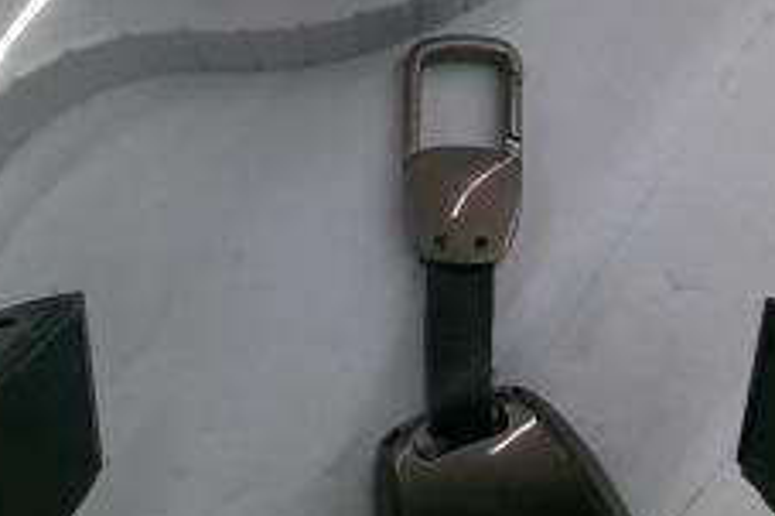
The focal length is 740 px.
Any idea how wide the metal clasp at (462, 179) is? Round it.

2 cm.

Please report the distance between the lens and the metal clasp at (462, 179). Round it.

13 cm.

